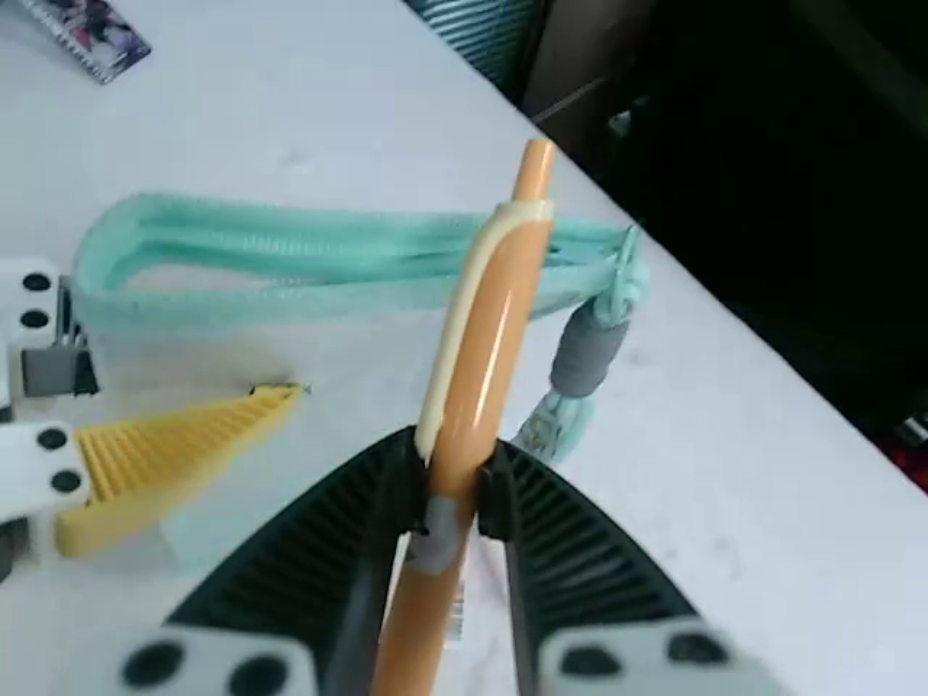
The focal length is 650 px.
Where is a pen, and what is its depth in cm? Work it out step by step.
Location: (486, 334)
Edges: (424, 408), (500, 428)
Size in pixels = √((500 − 424)² + (428 − 408)²) = 79 px
Actual size ≈ 1.6 cm
Depth = focal length × actual size / size in pixels = 650 × 1.6 / 79 = 13.2 cm
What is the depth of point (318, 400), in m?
0.37
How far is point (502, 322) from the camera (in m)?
0.13
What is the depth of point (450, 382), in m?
0.13
